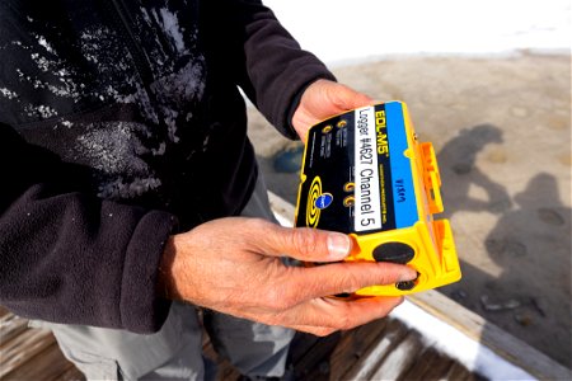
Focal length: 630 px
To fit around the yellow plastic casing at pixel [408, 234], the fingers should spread 5 in.
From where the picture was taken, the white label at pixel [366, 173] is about 20 in away.
